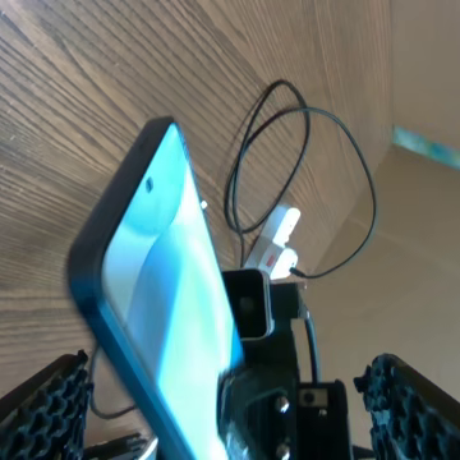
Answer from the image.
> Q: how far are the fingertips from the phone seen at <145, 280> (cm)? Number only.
2.7
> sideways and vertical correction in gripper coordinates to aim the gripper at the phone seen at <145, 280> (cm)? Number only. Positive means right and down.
-1.5, -2.0
